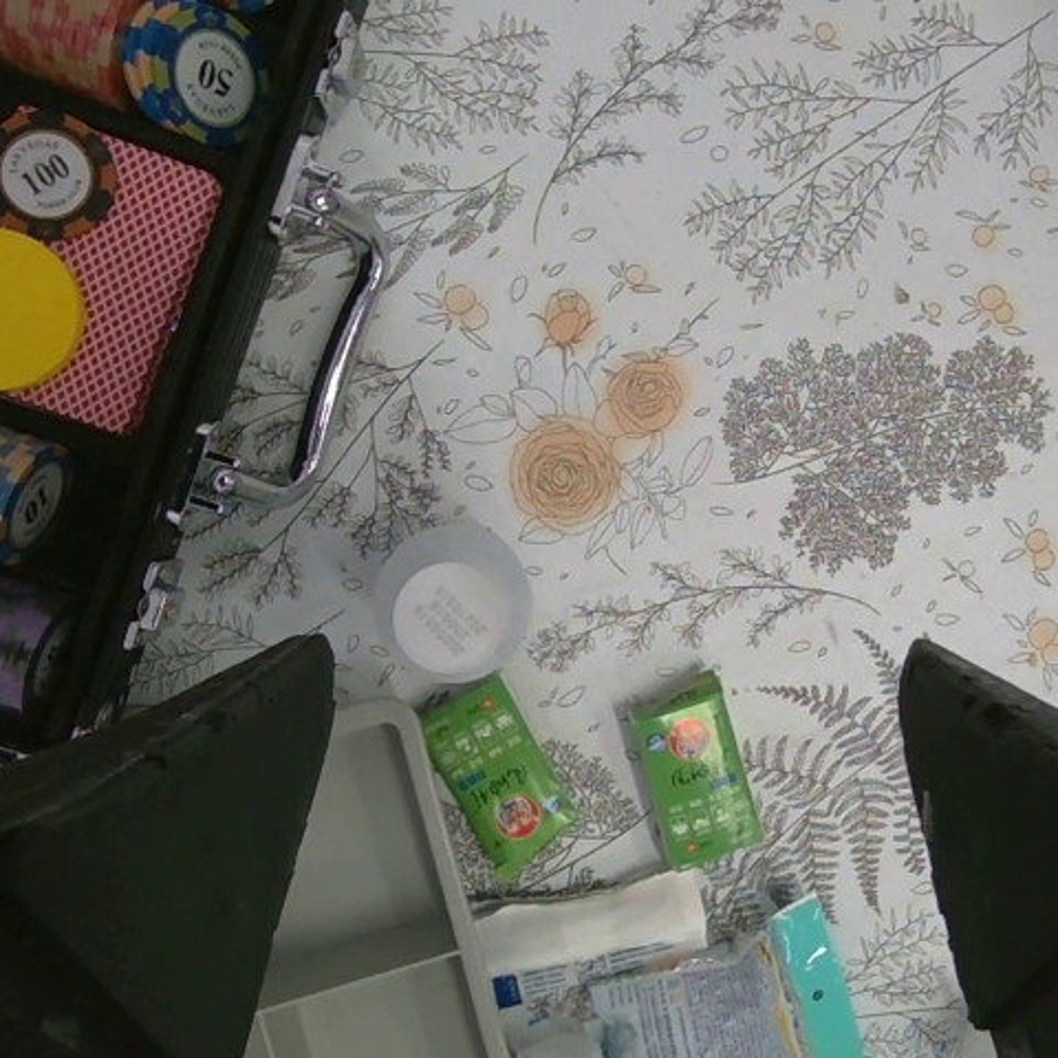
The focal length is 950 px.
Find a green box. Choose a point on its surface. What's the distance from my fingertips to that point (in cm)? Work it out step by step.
Where the fingertips would meet: at (607, 658), depth ≈ 14.9 cm
Green box: at (710, 827), depth ≈ 33.8 cm
Forward = object depth - fingertip depth = 33.8 - 14.9 = 18.9 cm
Right of the fingertips ≈ 3.4 cm
Down from the fingertips ≈ 8.4 cm
Distance = √(forward² + right² + down²) = √(18.9² + 3.4² + 8.4²) = 21.0 cm
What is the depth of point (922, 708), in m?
0.137
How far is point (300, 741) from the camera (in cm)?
13.5
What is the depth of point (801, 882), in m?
0.362
